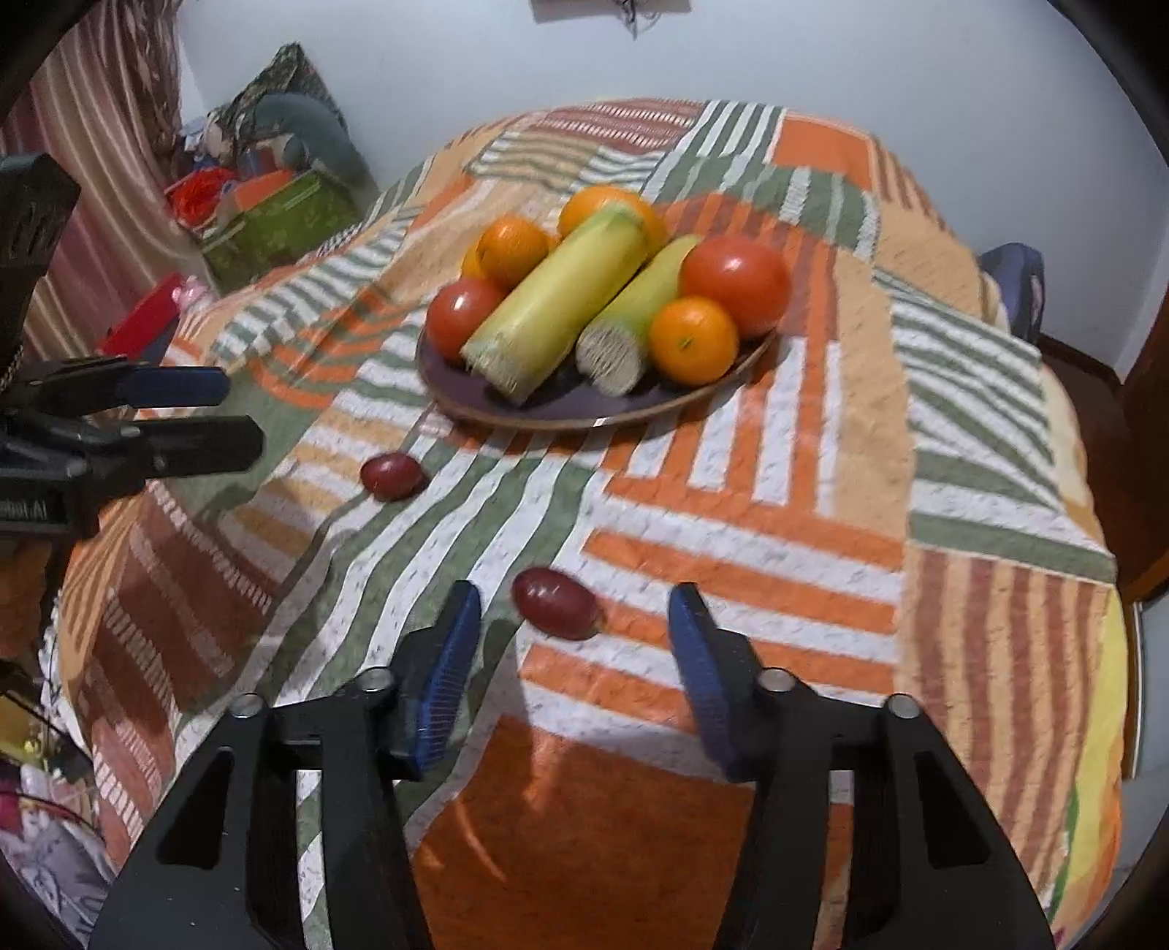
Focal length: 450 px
the dark fruit seen at x=554, y=601 length (cm): 2.9
closest between the dark round plate and the cloth seen at x=882, y=509: cloth
